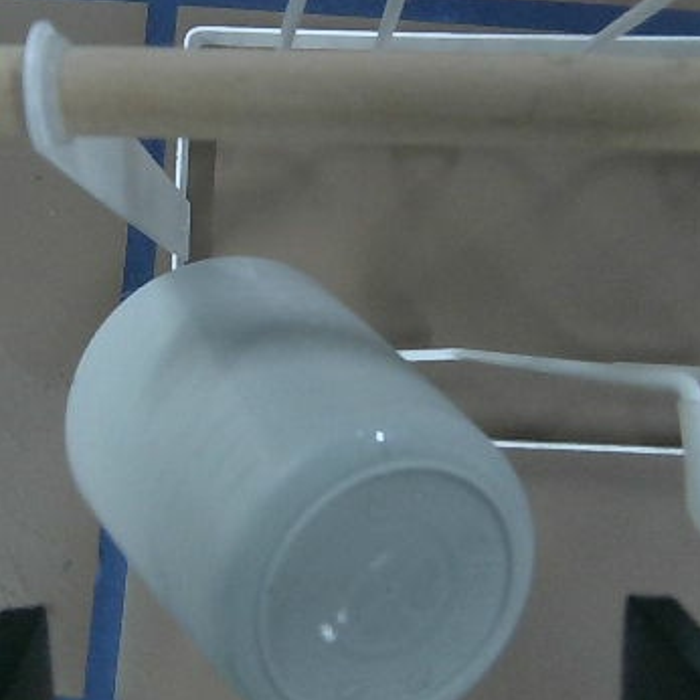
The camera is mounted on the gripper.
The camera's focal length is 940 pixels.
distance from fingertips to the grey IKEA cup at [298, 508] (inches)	0.8
